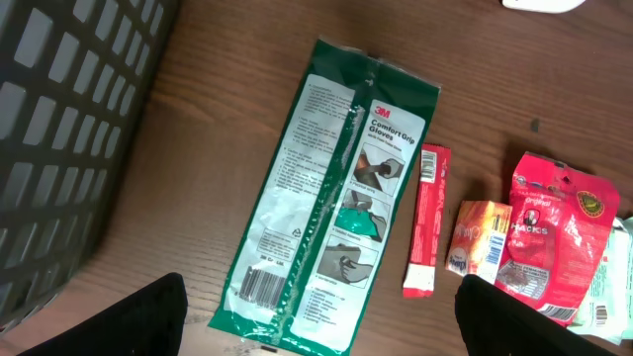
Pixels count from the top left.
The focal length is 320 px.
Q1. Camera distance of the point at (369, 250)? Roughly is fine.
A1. I'd estimate 311 mm.

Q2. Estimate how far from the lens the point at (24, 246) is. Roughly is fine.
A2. Somewhere near 188 mm.

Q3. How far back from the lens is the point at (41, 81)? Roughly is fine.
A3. Approximately 160 mm.

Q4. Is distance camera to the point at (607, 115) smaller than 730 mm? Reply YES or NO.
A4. YES

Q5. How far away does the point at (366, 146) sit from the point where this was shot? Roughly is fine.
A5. Depth: 314 mm.

